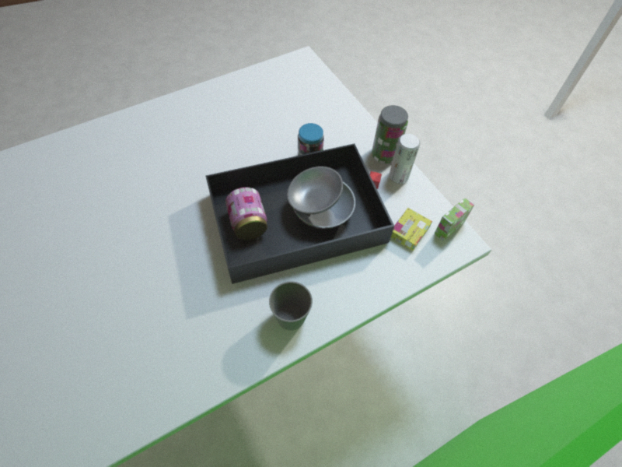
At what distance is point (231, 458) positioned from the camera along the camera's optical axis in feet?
4.803

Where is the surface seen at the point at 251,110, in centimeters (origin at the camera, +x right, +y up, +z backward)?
(-17.1, 35.5, -131.0)

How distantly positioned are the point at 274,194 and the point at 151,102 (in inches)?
19.42

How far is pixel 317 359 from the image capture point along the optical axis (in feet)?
5.391

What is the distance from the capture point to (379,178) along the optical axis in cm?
115.0

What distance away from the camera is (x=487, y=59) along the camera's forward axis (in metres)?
2.577

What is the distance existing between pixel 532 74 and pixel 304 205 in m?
2.070

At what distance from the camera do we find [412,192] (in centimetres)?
116.7

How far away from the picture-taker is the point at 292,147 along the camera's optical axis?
1238mm

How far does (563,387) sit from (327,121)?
866 mm

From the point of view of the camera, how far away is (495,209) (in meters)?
2.020

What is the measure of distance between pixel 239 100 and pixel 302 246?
0.529m

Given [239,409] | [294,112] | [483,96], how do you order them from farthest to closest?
1. [483,96]
2. [239,409]
3. [294,112]

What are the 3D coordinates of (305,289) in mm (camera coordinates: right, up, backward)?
(-10, -115, -926)

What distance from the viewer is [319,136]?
1120mm

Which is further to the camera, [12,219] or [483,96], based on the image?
[483,96]

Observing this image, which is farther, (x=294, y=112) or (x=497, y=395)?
(x=497, y=395)
